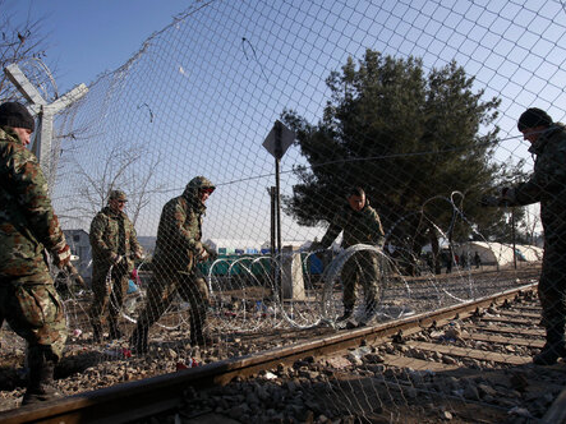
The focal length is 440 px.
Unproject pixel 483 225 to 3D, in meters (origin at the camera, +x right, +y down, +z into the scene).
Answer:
(6.41, 0.43, 13.93)

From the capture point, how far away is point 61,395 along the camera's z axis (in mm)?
2857

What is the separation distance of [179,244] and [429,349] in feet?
7.96

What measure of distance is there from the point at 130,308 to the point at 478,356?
486cm

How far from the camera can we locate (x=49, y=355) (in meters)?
2.45

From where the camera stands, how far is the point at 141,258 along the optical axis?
5.44m

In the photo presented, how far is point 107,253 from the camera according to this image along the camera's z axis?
5.05 meters

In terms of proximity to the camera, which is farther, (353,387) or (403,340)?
(403,340)

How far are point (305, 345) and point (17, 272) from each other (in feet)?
6.41

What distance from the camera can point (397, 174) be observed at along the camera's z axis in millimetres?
7936

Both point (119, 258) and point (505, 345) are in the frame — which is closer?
point (505, 345)

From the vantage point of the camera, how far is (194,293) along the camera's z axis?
13.9 ft

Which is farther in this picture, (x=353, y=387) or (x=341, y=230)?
(x=341, y=230)

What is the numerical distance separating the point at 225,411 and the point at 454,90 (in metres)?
3.83

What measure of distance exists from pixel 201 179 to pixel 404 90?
10.1 ft

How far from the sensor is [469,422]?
2.14 meters

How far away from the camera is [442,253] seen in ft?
70.0

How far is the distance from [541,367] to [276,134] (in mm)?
2954

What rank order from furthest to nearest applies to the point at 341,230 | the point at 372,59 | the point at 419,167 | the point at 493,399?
the point at 419,167
the point at 341,230
the point at 372,59
the point at 493,399

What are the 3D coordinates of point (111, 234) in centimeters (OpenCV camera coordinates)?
(-204, 27, 527)

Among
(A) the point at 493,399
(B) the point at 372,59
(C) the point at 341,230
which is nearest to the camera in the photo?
(A) the point at 493,399

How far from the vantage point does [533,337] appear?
3969 millimetres

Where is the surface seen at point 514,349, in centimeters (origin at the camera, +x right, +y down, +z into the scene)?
(191, 113, 359)
